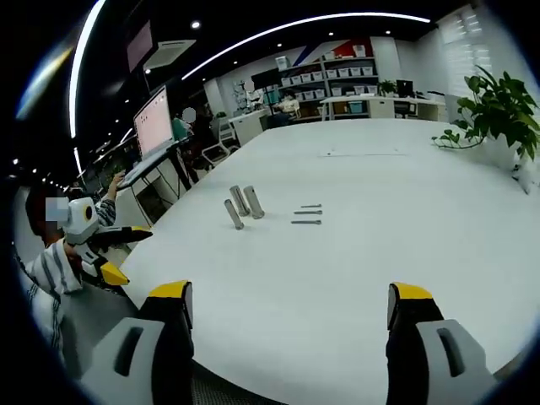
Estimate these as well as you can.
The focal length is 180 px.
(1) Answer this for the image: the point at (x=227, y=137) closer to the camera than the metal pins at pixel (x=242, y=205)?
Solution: No.
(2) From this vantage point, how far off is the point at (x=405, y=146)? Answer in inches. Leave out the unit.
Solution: 18.7
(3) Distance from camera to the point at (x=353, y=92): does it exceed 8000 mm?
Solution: No.
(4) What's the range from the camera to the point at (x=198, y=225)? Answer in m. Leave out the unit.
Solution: 0.390
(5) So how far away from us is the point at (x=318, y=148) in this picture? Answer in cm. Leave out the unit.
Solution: 60.4
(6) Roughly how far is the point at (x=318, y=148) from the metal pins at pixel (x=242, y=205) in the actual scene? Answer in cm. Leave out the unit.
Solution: 38.1
